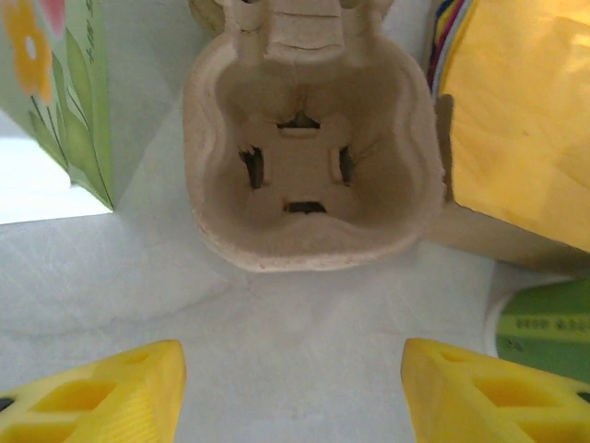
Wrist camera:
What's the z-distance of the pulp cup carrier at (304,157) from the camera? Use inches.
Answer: roughly 7.6 in
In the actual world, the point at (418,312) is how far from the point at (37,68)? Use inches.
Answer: roughly 8.3 in
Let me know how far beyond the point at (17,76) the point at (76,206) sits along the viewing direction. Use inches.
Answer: roughly 3.0 in
